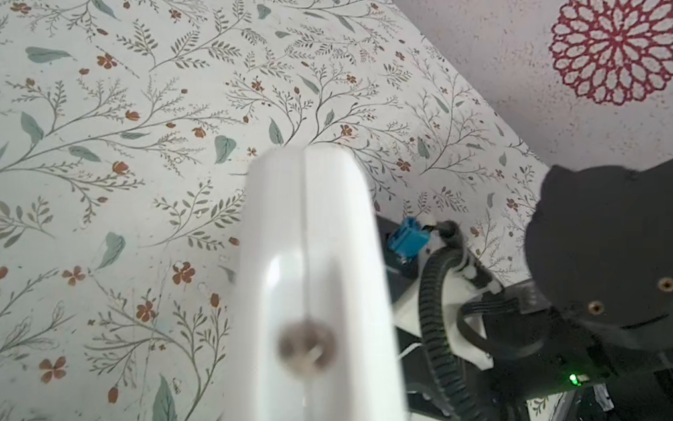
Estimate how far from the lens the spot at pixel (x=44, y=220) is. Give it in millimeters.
About 297 millimeters from the camera.
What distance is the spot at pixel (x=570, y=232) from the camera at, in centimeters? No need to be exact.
Estimated at 17 centimeters.
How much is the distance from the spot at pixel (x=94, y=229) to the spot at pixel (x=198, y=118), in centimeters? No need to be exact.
approx 14 centimeters
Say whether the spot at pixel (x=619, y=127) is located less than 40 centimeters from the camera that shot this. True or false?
false
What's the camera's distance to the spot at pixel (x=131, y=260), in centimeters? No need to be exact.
31 centimeters from the camera.
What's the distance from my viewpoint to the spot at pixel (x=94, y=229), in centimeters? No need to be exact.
31 centimeters, roughly.
